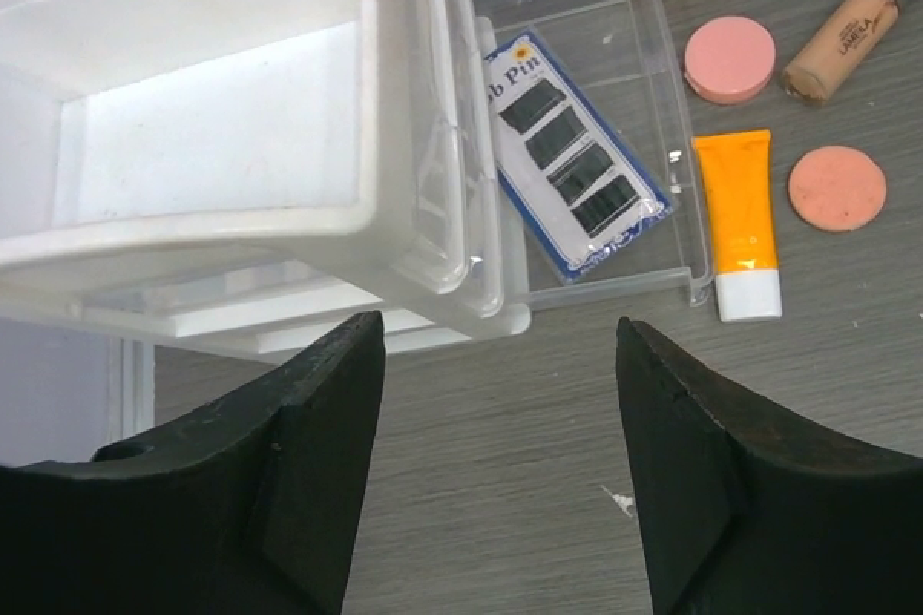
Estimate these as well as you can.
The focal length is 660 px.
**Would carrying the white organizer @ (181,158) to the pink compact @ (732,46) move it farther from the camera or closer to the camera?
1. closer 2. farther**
2. farther

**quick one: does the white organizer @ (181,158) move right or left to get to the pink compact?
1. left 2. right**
2. right

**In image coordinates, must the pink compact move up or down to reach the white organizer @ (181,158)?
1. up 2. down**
2. down

